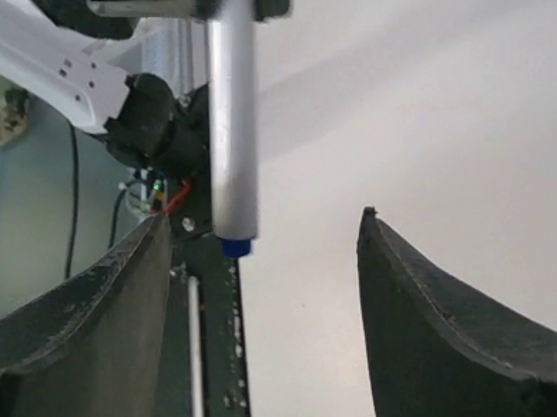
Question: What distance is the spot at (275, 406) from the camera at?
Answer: 553 mm.

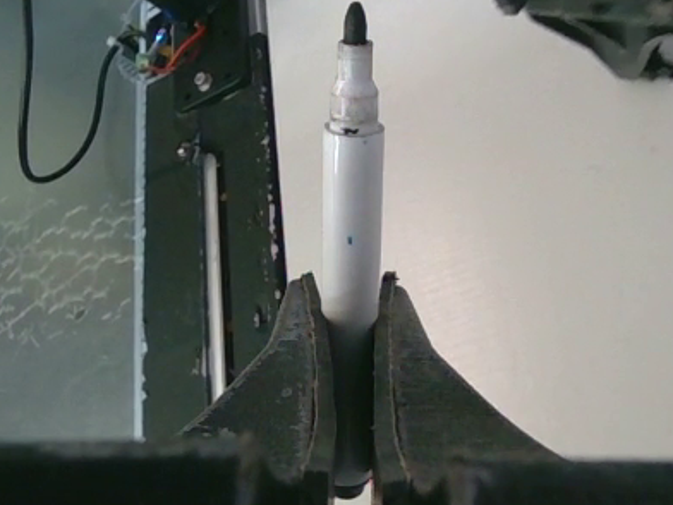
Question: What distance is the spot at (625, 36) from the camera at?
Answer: 322 mm.

